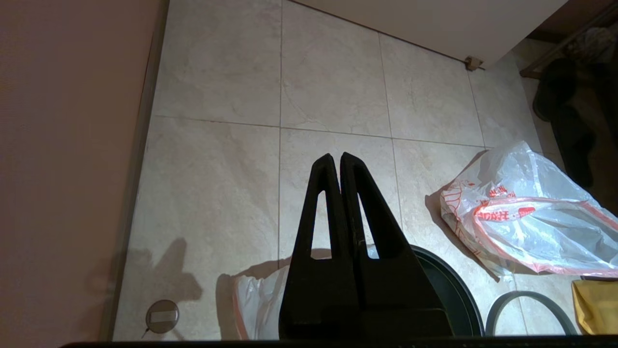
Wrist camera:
How big is the depth gap between the point at column 582, row 18 and the point at column 50, row 250 (centimeters)? Format: JSON
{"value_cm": 71.4}

Depth order question: does the point at column 103, row 182 come after the point at column 126, row 247 going away from the camera? Format: JSON
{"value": false}

Could you estimate how far the point at column 36, row 177 is from the camera (centimeters)? Format: JSON
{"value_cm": 36.2}

Depth of the point at column 587, row 81 from the viewer (centimeters)? Format: JSON
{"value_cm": 113.4}

